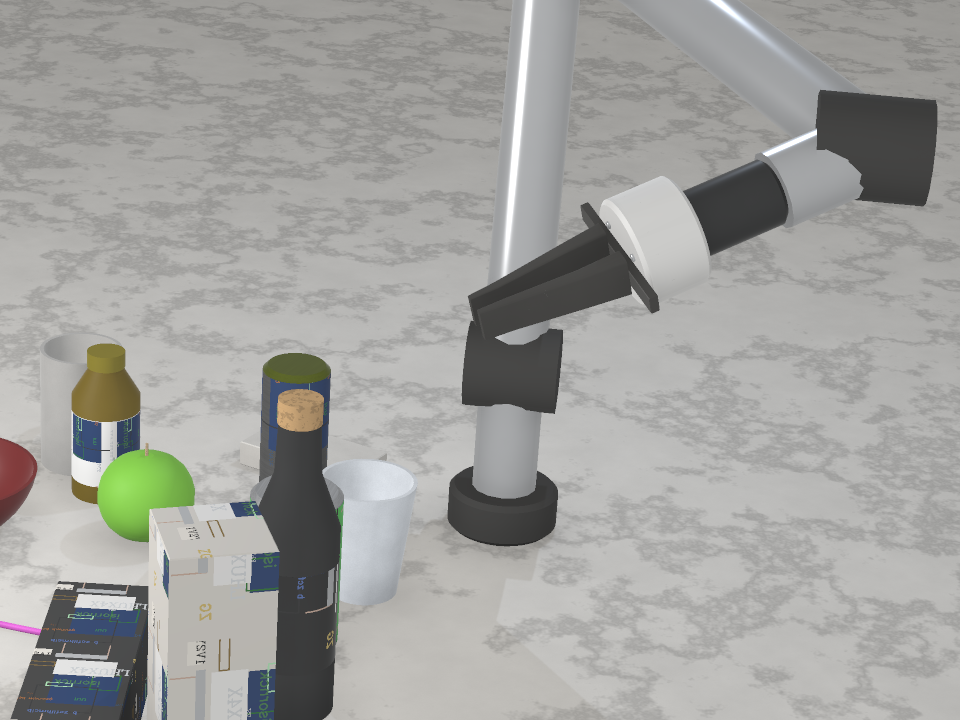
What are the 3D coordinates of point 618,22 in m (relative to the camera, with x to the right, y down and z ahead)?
(0.197, -0.479, 3.401)

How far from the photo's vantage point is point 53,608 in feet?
5.328

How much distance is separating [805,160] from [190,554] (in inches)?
17.64

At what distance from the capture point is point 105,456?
6.221 ft

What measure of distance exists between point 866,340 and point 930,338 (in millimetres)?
67

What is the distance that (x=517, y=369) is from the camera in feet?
6.039

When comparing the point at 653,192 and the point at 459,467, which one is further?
the point at 459,467

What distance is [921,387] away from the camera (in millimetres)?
2242

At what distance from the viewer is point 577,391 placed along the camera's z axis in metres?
2.182

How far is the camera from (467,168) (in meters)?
2.754

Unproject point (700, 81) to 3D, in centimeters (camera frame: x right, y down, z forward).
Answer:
(29.0, -36.6, 314.9)

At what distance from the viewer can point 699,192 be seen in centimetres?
147.1

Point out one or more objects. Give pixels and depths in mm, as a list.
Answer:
- bottle (102, 418): 1883 mm

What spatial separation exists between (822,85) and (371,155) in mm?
1298

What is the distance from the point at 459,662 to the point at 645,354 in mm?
621

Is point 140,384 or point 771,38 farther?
point 140,384

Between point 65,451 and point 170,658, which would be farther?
point 65,451

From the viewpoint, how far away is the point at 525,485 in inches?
74.49
